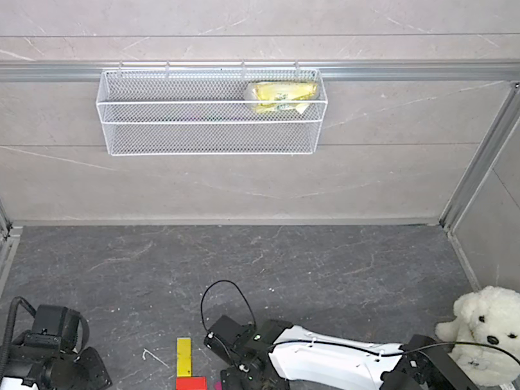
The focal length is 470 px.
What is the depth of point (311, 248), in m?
1.180
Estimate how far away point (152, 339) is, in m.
1.015
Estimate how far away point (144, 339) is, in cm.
101.6
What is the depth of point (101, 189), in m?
1.188
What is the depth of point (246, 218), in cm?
126.1
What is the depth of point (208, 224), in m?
1.237
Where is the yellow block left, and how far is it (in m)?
(184, 344), 0.987 m
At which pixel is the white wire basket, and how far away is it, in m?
(244, 115), 0.908 m
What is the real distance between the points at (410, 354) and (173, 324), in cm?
58.5
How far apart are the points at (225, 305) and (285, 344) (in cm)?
44.5
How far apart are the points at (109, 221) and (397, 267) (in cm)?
75.3
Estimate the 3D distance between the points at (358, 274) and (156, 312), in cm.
49.4
